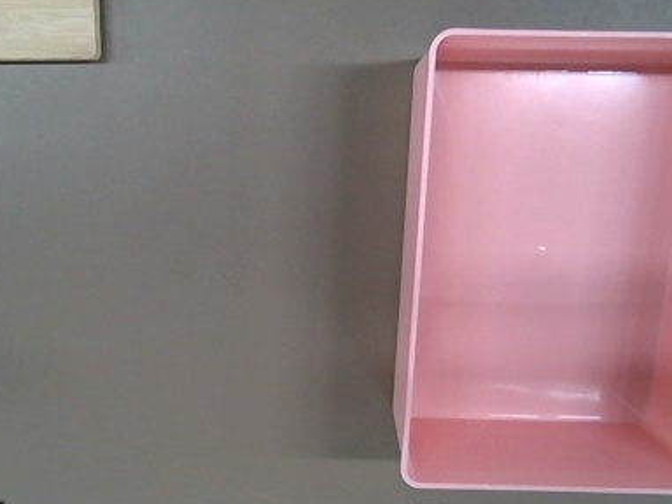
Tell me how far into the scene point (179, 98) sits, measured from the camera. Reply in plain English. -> Along the camera's viewing axis, point (179, 98) is 53.1 centimeters out.
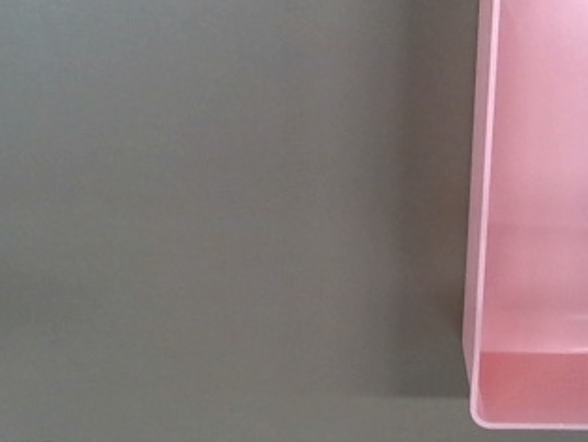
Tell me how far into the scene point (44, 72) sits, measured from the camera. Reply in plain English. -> Along the camera's viewing axis, point (44, 72) is 55.5 centimeters out.
